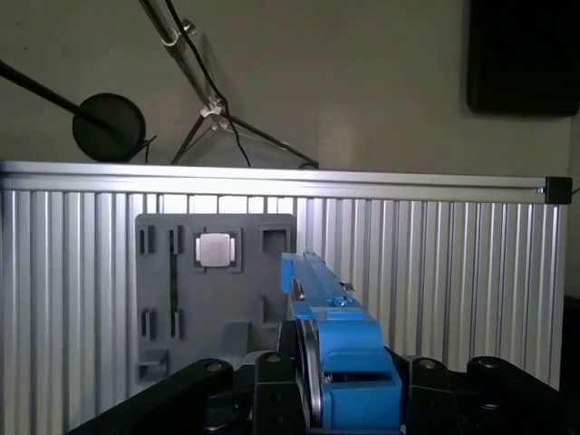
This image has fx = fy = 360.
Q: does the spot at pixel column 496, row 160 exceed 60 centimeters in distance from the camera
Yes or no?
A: yes
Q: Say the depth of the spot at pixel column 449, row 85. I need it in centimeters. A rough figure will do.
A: 134 centimeters
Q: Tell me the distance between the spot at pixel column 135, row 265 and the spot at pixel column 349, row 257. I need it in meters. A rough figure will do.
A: 0.29 meters
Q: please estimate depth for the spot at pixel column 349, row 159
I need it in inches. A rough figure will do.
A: 52 inches
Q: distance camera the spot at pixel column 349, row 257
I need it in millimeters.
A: 489 millimeters
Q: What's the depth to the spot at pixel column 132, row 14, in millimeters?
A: 1232 millimeters
